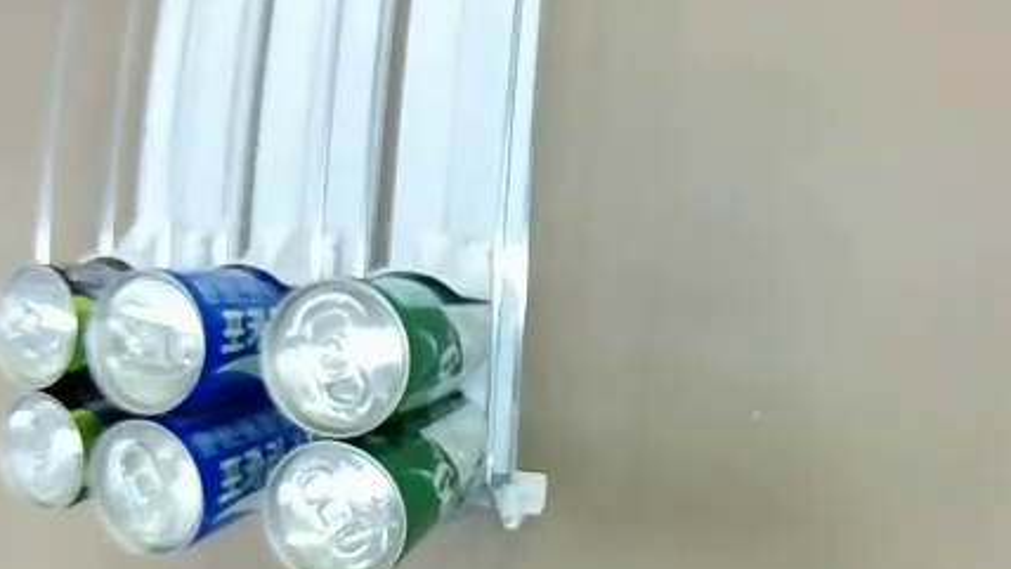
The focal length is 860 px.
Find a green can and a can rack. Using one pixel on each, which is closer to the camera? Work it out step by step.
Green can: at (348, 504), depth ≈ 27.2 cm
Can rack: at (268, 138), depth ≈ 40.4 cm
Comparison: 27.2 < 40.4
Answer: green can
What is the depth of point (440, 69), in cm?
38.6
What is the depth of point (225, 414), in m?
0.321
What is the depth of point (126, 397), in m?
0.282
